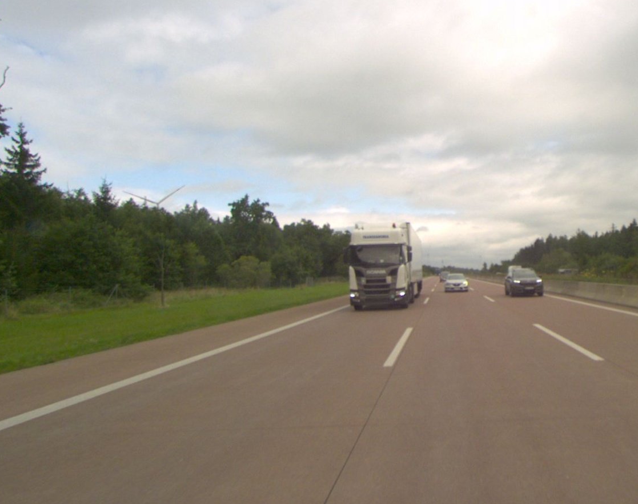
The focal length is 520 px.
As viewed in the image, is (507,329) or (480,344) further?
(507,329)

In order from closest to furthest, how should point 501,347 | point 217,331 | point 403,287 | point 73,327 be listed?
1. point 501,347
2. point 217,331
3. point 403,287
4. point 73,327

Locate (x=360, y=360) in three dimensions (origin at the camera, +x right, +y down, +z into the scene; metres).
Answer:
(0.91, 2.11, 10.11)

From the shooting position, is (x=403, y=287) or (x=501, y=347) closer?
(x=501, y=347)

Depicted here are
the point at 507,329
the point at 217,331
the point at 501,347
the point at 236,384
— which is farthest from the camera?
the point at 217,331

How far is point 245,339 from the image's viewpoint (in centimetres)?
1496

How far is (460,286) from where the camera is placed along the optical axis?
38.2m

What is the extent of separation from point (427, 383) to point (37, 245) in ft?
166

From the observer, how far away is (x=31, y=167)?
5889cm

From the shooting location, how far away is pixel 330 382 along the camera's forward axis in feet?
27.3

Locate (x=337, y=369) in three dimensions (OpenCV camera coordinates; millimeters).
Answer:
(435, 2061, 9238)

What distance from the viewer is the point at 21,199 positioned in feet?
189

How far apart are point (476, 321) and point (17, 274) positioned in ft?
140

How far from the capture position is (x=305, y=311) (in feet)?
81.1

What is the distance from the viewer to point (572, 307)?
19.1 metres

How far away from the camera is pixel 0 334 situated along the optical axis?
2760 centimetres

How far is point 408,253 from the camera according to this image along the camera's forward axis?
23.4 m

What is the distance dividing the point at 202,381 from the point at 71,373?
3.22 metres

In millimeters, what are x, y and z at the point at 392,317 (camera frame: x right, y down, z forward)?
(2868, 2428, 19108)

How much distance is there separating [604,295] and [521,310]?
536cm

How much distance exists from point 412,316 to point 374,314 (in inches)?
103

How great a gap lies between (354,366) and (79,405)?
13.3 ft

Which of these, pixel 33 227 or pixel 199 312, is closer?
pixel 199 312
